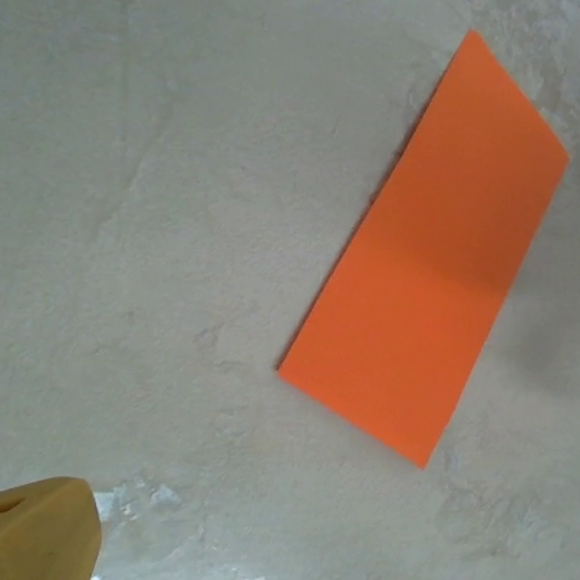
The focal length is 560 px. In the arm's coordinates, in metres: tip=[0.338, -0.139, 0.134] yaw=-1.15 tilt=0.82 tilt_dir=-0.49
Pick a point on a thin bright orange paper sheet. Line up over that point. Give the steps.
Thin bright orange paper sheet: pixel (386, 346)
Where the gripper would land: (137, 396)
Gap right in the image ≈ 0.109 m
Gap up in the image ≈ 0.010 m
Image right, in the arm's axes = (cos(yaw), sin(yaw)) = (cos(-1.15), sin(-1.15)) = (0.408, -0.913)
Image up, in the arm's axes = (-sin(yaw), cos(yaw)) = (0.913, 0.408)
Move = gap right * image right + gap up * image up = 0.109 * (0.408, -0.913) + 0.010 * (0.913, 0.408) = (0.054, -0.095) m
Target = tip + move = (0.338, -0.139) + (0.054, -0.095) = (0.392, -0.234) m
Distance to move = sqrt(0.054^2 + (-0.095)^2) = 0.109 m
Lined up already (within 0.02 m)? 0.109 >= 0.02, so no
